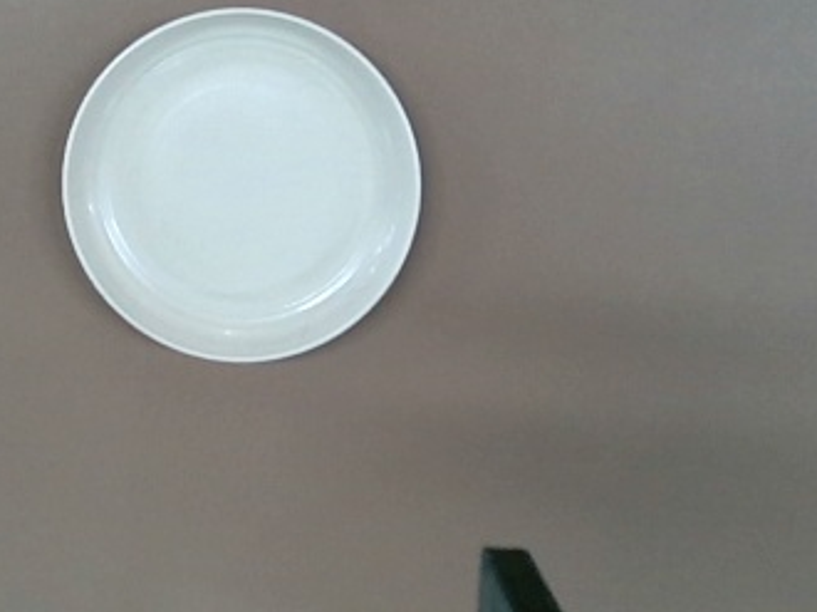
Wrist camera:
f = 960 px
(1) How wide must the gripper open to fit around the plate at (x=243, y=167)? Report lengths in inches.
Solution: 7.8
